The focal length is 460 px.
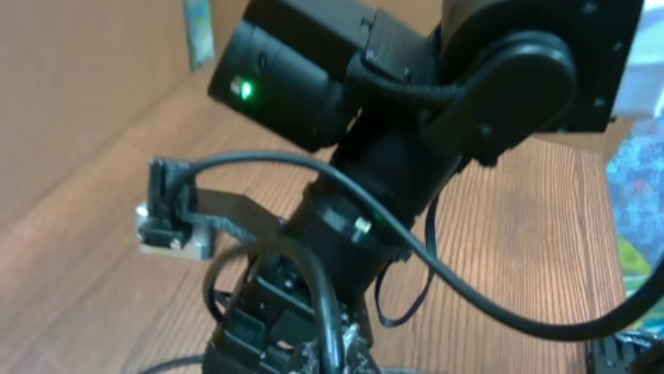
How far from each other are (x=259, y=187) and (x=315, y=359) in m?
0.627

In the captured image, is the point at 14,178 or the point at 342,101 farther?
the point at 14,178

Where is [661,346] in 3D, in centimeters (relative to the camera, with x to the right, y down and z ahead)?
(26.1, 12.6, 34.8)

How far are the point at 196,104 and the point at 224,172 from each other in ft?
0.673

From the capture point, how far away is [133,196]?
2.179ft

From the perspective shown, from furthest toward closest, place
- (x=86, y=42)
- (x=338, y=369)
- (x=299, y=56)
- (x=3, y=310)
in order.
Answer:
(x=86, y=42) → (x=3, y=310) → (x=299, y=56) → (x=338, y=369)

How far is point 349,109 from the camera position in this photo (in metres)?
0.212

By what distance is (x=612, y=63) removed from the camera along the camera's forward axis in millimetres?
165

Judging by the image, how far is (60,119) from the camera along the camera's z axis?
0.650 metres

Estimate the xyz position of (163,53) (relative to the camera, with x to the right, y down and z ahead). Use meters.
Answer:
(-0.304, -0.240, 0.832)

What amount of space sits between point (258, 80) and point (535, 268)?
545 mm

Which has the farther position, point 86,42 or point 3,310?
point 86,42

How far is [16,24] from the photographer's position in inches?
21.75

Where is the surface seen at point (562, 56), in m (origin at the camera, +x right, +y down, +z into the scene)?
(0.079, -0.045, 0.156)

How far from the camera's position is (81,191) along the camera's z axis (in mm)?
666

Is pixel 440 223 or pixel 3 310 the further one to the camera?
pixel 440 223

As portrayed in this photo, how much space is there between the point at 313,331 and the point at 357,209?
6.1 cm

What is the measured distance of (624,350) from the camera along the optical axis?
0.506 meters

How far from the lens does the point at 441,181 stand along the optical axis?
0.747ft

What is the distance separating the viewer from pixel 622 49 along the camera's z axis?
0.531 ft

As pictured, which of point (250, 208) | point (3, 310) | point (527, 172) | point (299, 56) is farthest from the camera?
point (527, 172)

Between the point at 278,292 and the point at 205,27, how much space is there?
85.1 cm
